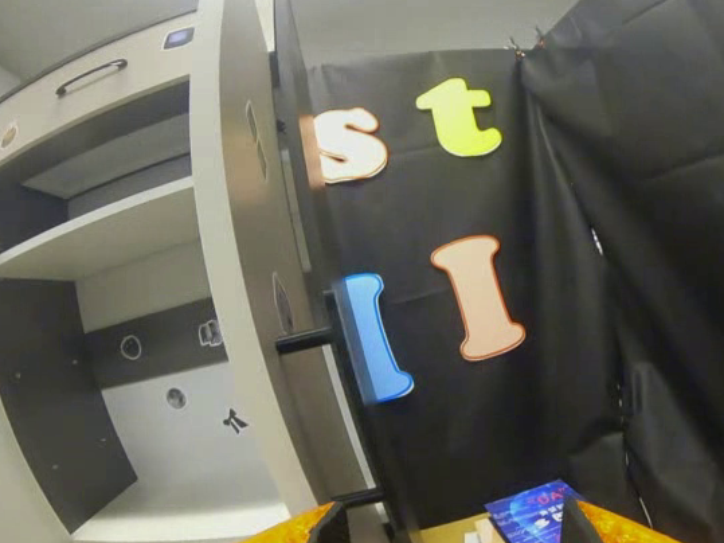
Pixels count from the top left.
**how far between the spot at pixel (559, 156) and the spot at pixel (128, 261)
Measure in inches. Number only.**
39.3

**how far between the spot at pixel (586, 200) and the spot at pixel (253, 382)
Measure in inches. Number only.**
38.3

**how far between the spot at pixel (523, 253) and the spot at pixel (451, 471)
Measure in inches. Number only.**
24.4

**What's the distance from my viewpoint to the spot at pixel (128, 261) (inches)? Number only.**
26.1

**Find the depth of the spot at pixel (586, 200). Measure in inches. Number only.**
36.0

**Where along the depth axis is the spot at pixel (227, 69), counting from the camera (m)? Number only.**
0.198

